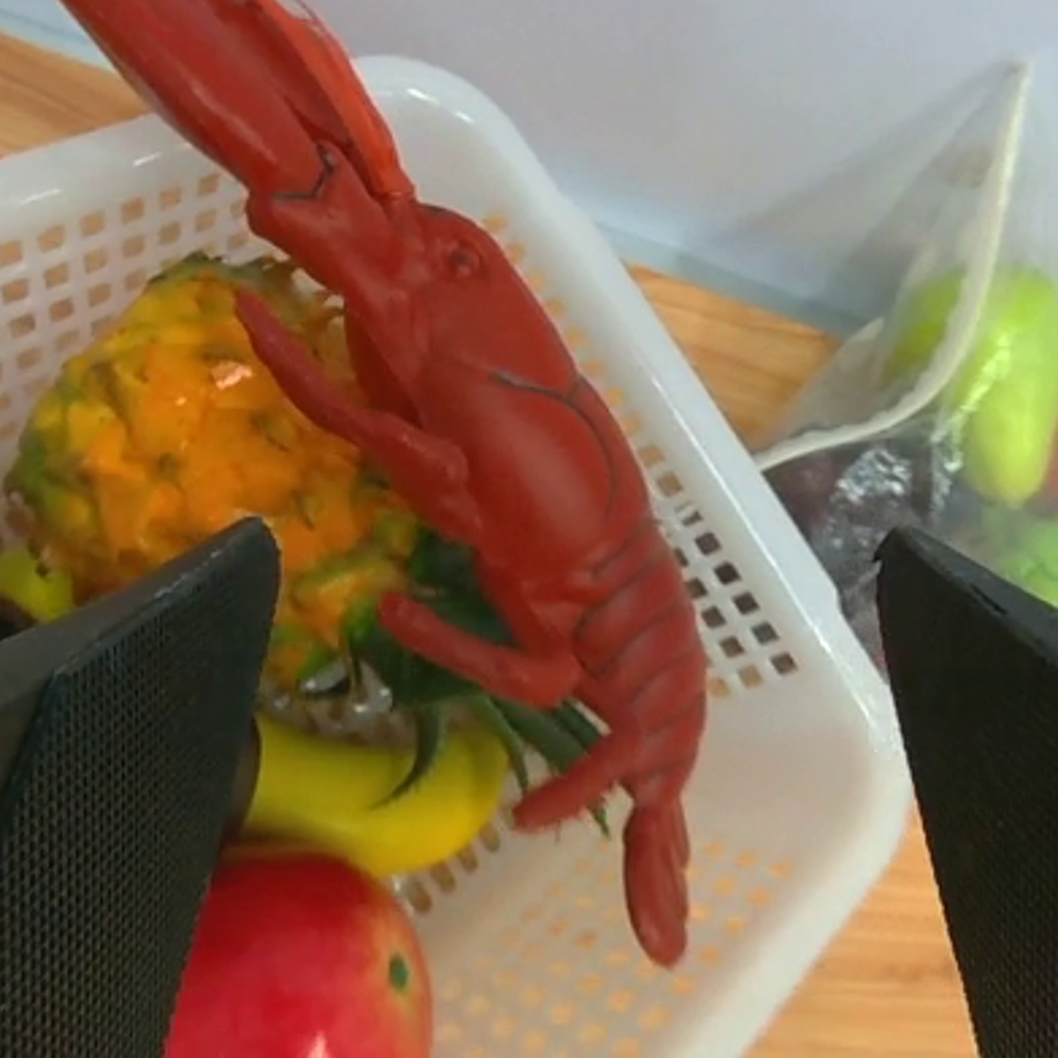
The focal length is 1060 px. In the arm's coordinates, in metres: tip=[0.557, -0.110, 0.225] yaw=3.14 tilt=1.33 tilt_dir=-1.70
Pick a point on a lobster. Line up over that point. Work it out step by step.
Lobster: pixel (485, 423)
Going straight down, the gripper lands at: (445, 642)
Offset right in the picture ≈ 0.010 m
Offset up in the picture ≈ 0.051 m
Picture right, in the arm's axes = (cos(yaw), sin(yaw)) = (cos(3.14), sin(3.14)) = (-1.000, 0.002)
Picture up, in the arm's axes = (-sin(yaw), cos(yaw)) = (-0.002, -1.000)
Move = offset right × picture right + offset up × picture up = 0.010 × (-1.000, 0.002) + 0.051 × (-0.002, -1.000) = (-0.010, -0.051) m
Target = tip + move = (0.557, -0.110) + (-0.010, -0.051) = (0.547, -0.161) m
Distance to move = √((-0.010)² + (-0.051)²) = 0.052 m
Already lined up (within 0.02 m)? 0.052 ≥ 0.02, so no
